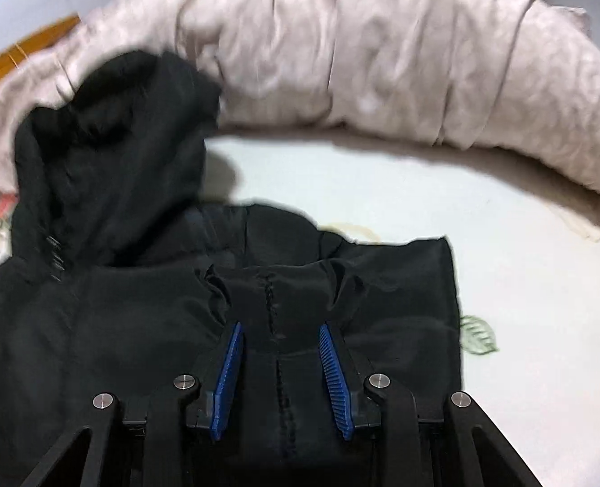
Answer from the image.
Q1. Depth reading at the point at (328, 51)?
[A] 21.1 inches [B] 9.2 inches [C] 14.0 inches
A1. [B] 9.2 inches

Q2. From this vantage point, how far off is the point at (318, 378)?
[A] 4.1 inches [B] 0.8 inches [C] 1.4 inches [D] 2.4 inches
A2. [A] 4.1 inches

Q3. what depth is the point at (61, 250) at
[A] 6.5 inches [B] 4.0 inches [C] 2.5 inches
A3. [A] 6.5 inches

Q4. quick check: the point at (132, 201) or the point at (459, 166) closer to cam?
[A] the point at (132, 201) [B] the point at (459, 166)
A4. [A] the point at (132, 201)

